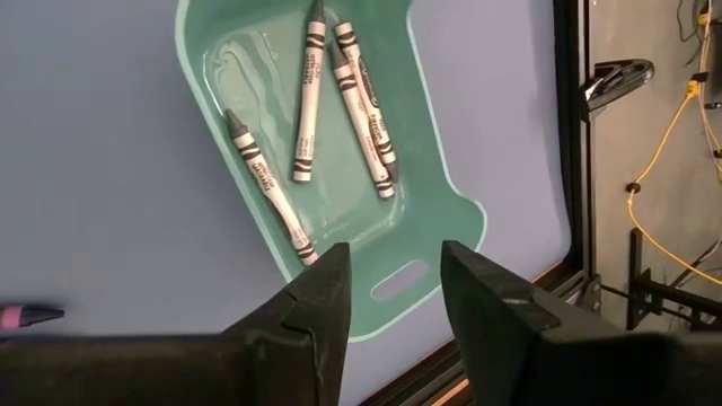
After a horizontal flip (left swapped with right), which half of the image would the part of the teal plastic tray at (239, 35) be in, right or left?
Right.
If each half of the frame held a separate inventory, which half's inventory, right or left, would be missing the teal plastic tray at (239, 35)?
Right.
